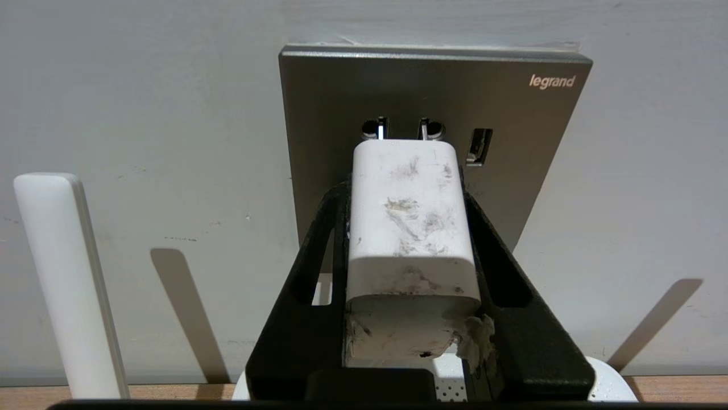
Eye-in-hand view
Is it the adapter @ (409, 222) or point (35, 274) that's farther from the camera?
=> Point (35, 274).
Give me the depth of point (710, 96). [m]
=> 0.123 m.
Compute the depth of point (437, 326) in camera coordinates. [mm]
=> 95 mm.
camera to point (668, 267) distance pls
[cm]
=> 18.0 cm.
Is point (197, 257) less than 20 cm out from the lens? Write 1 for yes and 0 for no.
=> 1
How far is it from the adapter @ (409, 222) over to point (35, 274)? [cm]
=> 18.7 cm.
